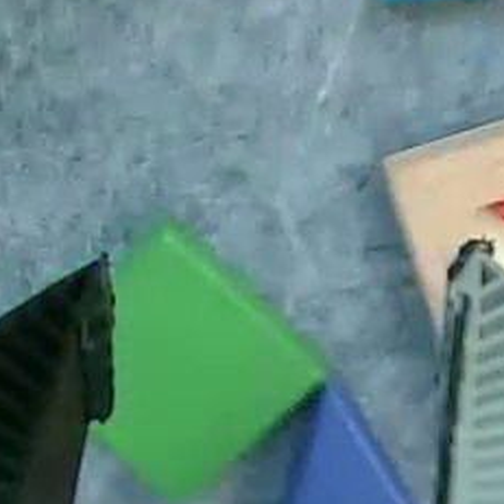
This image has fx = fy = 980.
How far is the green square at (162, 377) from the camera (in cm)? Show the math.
Physical size ≈ 3.4 cm
Edges: (102, 438), (250, 290)
Size in the image = sqrt((250 - 102)^2 + (438 - 290)^2) = 209 px
Depth = focal length * physical size / size in the image = 980 * 3.4 / 209 = 15.9 cm
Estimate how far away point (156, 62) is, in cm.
15.6
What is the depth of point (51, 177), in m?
0.16
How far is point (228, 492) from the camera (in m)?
0.17
